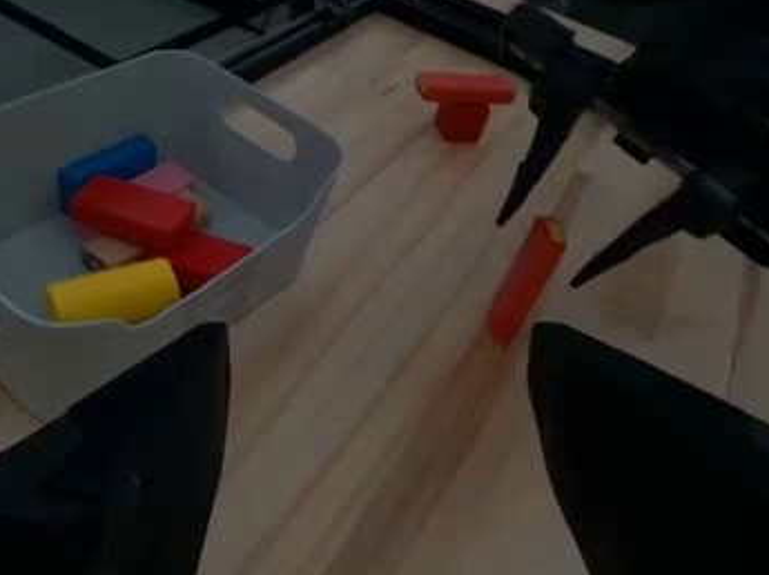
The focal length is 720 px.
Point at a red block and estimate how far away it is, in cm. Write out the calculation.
Pixel: (128, 210)
Opposite edges: (76, 196), (189, 231)
Span in pixels = sqrt((189 - 76)^2 + (231 - 196)^2) = 118 px
Actual span ≈ 6.5 cm
Depth = focal length * actual span / span in pixels = 720 * 6.5 / 118 = 39.7 cm
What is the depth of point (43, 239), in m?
0.402
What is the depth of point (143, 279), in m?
0.356
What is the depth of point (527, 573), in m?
0.316
